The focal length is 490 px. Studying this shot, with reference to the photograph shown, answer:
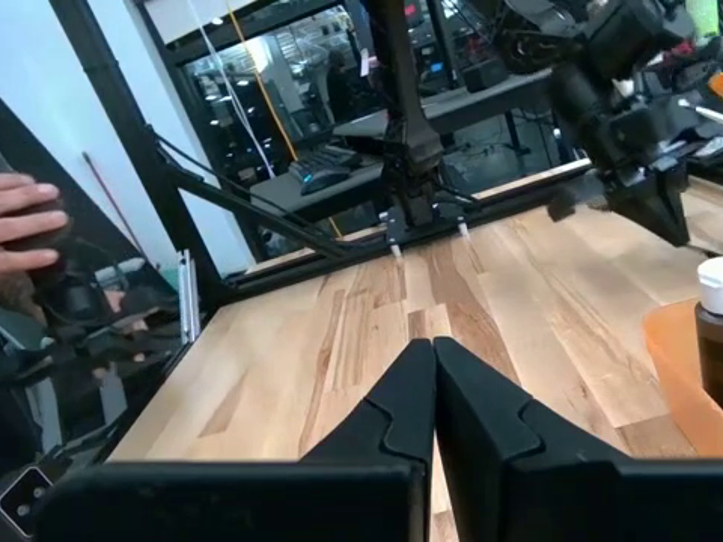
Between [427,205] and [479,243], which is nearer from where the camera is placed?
[479,243]

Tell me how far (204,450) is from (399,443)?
1.431 feet

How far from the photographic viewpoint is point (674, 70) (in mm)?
417

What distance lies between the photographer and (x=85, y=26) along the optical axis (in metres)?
0.663

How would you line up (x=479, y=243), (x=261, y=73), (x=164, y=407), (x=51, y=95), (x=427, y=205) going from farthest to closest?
(x=261, y=73), (x=51, y=95), (x=427, y=205), (x=479, y=243), (x=164, y=407)

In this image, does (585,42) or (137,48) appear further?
(137,48)

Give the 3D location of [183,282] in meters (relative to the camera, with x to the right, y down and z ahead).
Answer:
(-0.267, 0.017, 0.753)

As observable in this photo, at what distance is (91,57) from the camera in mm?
676

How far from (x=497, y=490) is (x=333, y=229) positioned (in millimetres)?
999

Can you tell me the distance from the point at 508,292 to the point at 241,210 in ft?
1.445

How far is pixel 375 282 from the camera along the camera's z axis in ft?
2.221

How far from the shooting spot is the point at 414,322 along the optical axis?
52.8cm

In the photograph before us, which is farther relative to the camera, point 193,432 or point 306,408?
point 193,432

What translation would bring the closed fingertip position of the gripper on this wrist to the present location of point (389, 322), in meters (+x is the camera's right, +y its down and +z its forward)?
(0.014, 0.040, 0.442)

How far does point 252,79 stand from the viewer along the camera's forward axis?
355.0cm

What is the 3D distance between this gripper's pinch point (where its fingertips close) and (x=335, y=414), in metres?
0.336

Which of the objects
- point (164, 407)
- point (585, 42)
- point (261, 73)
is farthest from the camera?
point (261, 73)

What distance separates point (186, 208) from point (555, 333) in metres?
0.565

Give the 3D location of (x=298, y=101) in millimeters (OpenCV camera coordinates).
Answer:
(-449, -1231, 3583)

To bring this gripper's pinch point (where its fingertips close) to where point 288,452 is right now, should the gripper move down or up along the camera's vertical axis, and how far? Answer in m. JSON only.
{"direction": "down", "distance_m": 0.129}

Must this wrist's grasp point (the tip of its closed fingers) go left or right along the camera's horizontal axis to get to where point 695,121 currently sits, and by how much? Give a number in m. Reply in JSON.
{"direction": "right", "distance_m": 0.271}

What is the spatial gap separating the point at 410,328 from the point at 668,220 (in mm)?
271

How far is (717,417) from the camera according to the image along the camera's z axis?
0.672 ft

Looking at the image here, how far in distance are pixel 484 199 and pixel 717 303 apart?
22.21 inches

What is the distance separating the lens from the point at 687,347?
10.89 inches

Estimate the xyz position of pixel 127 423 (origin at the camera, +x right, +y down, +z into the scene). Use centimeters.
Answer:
(-25.5, 16.7, 54.9)

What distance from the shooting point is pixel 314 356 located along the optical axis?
1.778 ft
